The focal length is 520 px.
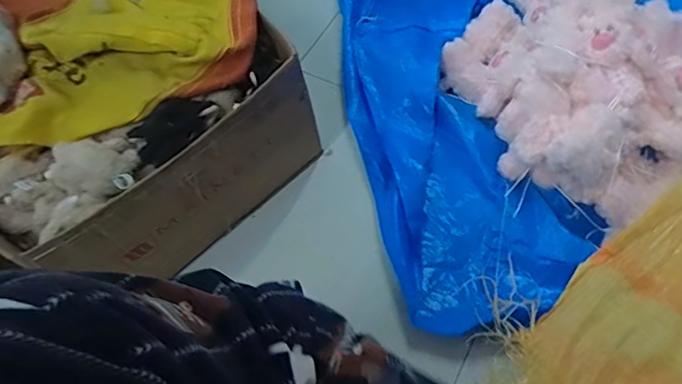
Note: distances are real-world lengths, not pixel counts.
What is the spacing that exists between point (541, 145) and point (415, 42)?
1.236 feet

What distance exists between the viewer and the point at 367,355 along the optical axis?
0.364 m

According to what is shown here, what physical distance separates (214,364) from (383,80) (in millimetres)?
877

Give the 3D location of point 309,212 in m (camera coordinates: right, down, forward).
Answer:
(-0.058, 0.038, 1.014)

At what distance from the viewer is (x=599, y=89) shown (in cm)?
91.5

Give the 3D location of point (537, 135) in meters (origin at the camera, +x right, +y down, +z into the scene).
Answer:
(0.348, -0.100, 0.899)

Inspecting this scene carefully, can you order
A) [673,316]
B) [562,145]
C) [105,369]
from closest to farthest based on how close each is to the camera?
[105,369]
[673,316]
[562,145]

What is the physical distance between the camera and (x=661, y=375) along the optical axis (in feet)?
1.343

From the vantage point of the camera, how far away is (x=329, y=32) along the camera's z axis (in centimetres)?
121.9

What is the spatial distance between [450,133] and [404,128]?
0.093 meters

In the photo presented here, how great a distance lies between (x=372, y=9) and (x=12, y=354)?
1.087m

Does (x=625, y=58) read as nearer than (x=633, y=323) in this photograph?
No

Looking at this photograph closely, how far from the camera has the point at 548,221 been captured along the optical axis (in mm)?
928

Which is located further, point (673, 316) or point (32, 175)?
point (32, 175)

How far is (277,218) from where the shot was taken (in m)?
1.019

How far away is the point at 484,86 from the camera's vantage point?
1.049 metres

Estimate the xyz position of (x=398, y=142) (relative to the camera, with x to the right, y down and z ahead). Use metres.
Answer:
(0.117, -0.099, 1.043)

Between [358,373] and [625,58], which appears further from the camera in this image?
[625,58]

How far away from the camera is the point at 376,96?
1074mm

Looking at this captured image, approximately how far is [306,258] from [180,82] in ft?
1.250

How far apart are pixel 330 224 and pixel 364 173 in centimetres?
11.7

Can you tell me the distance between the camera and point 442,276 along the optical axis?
92.8cm

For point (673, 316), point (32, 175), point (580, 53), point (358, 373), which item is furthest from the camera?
point (580, 53)
